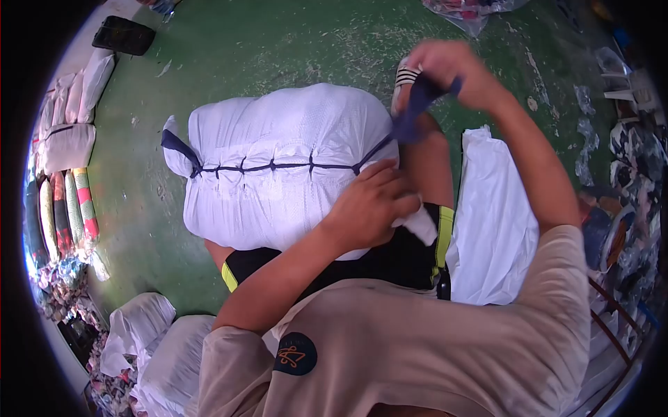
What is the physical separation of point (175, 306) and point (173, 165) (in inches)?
71.02

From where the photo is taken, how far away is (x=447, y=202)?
39.2cm

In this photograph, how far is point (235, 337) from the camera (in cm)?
20.6

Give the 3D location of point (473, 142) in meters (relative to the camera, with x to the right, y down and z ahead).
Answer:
(0.514, -0.305, 0.766)

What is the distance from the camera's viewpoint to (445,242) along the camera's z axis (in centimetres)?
40.2

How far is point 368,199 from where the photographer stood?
0.877 feet

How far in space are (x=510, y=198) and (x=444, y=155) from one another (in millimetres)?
625

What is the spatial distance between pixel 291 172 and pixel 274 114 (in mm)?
105

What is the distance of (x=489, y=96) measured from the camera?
0.181m

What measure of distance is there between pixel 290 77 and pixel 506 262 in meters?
1.327

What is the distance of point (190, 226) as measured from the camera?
0.363m

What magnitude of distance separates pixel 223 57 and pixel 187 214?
0.977m

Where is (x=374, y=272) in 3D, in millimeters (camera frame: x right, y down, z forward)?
(107, 288, 1021)

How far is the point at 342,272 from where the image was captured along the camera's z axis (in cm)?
101.2

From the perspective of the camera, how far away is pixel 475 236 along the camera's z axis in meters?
0.868

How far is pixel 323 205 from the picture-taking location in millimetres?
323

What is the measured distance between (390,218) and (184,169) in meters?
0.387

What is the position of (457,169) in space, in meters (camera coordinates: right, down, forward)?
(0.464, -0.197, 0.851)
